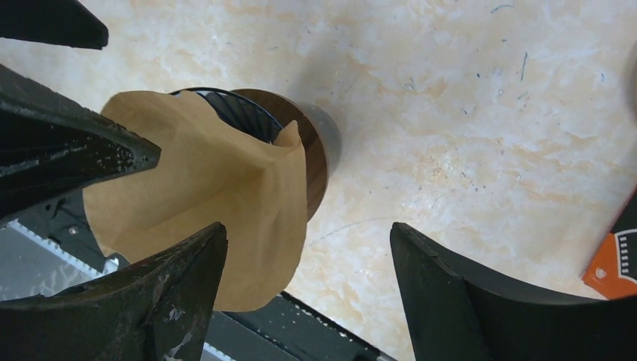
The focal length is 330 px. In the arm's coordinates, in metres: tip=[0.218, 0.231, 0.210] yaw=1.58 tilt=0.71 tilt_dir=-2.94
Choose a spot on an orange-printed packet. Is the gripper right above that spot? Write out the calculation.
Orange-printed packet: pixel (613, 263)
Going straight down, the gripper lands at: (310, 227)
Offset right in the picture ≈ 0.251 m
Offset up in the picture ≈ -0.076 m
Picture right, in the arm's axes = (cos(yaw), sin(yaw)) = (cos(1.58), sin(1.58)) = (-0.009, 1.000)
Picture up, in the arm's axes = (-sin(yaw), cos(yaw)) = (-1.000, -0.009)
Move = offset right * picture right + offset up * picture up = 0.251 * (-0.009, 1.000) + (-0.076) * (-1.000, -0.009) = (0.074, 0.252) m
New position = tip + move = (0.218, 0.231) + (0.074, 0.252) = (0.292, 0.483) m
Distance to move = sqrt(0.074^2 + 0.252^2) = 0.263 m
Lined up (within 0.02 m)? 0.263 >= 0.02, so no
